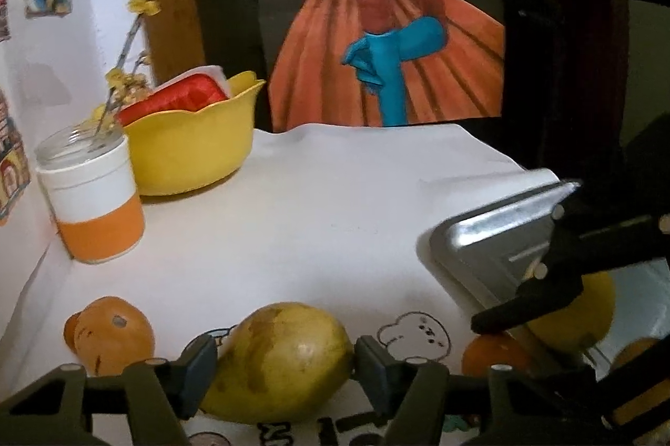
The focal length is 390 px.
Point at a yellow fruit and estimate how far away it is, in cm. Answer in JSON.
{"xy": [286, 361], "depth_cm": 14.8}
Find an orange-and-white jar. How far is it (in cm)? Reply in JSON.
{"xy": [84, 171], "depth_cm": 26.5}
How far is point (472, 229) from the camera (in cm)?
27.4
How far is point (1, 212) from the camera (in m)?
0.213
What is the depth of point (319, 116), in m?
0.784
